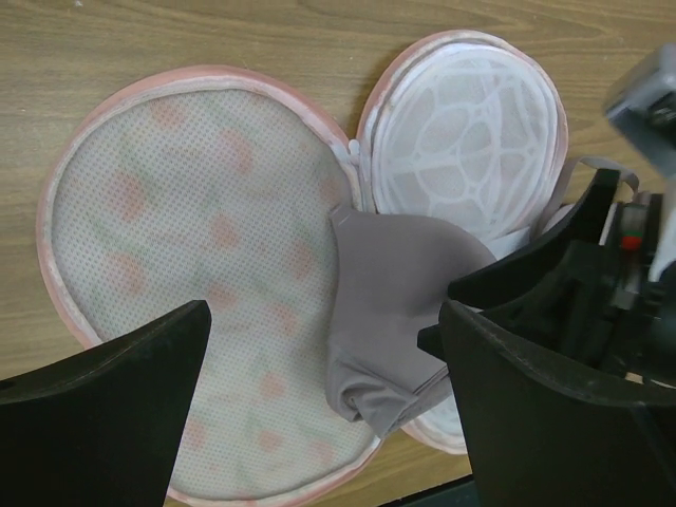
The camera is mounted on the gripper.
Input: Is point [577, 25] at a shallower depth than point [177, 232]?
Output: nope
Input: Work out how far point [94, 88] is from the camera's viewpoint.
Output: roughly 228mm
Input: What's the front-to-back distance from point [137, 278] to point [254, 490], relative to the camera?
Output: roughly 57mm
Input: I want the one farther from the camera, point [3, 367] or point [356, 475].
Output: point [356, 475]
